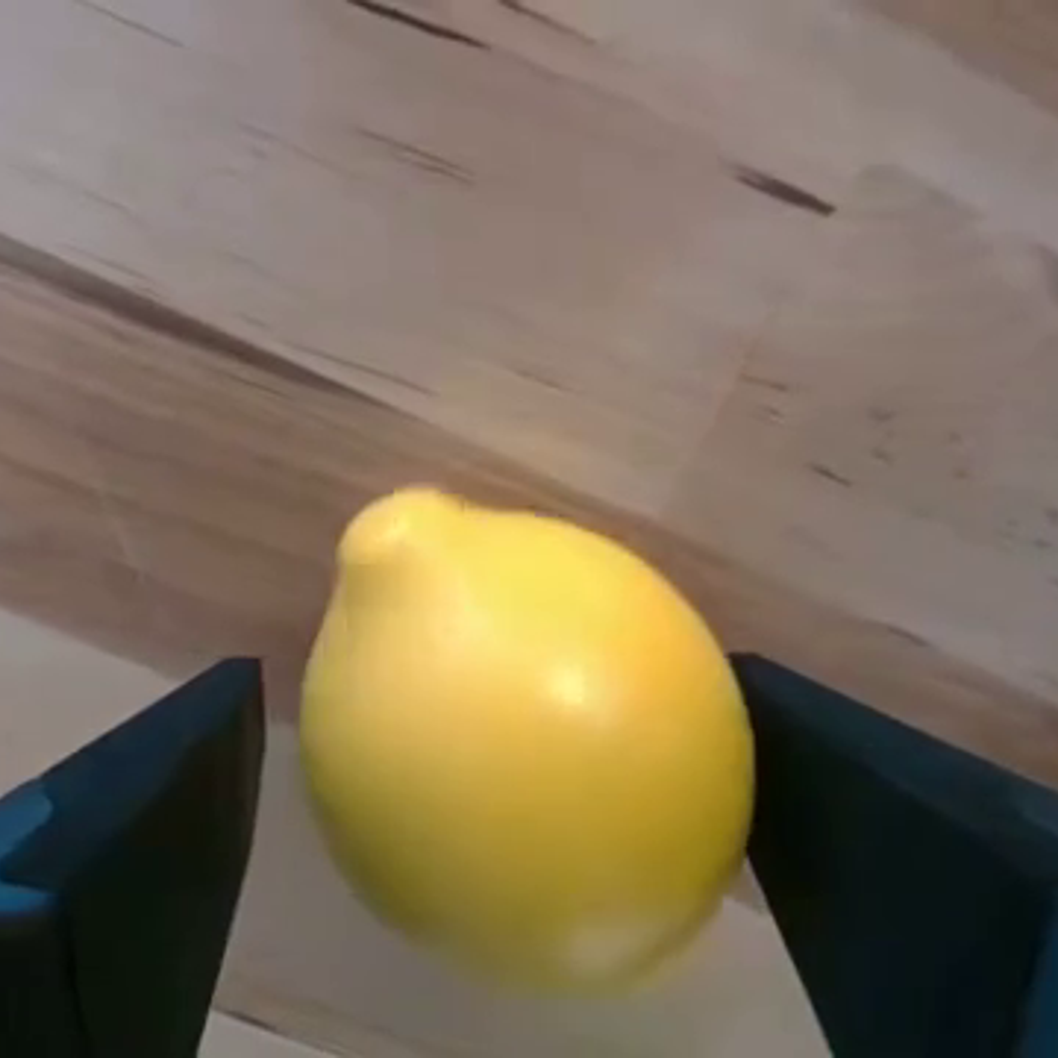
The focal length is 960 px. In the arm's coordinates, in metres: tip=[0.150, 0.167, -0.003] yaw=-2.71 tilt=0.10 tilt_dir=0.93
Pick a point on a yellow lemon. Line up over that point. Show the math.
Yellow lemon: pixel (527, 768)
Going straight down, the gripper lands at: (496, 693)
Offset right in the image ≈ 0.002 m
Offset up in the image ≈ 0.008 m, after correcting for the viewing angle (in raw pixels, the point is below the landing spot)
Image right, in the arm's axes = (cos(yaw), sin(yaw)) = (cos(-2.71), sin(-2.71)) = (-0.908, -0.418)
Image up, in the arm's axes = (-sin(yaw), cos(yaw)) = (0.418, -0.908)
Move = offset right × image right + offset up × image up = 0.002 × (-0.908, -0.418) + 0.008 × (0.418, -0.908) = (0.002, -0.008) m
Goal = tip + move = (0.150, 0.167) + (0.002, -0.008) = (0.152, 0.159) m
Distance to move = √(0.002² + (-0.008)²) = 0.008 m
Lined up before the move (within 0.02 m)? 0.008 < 0.02, so yes
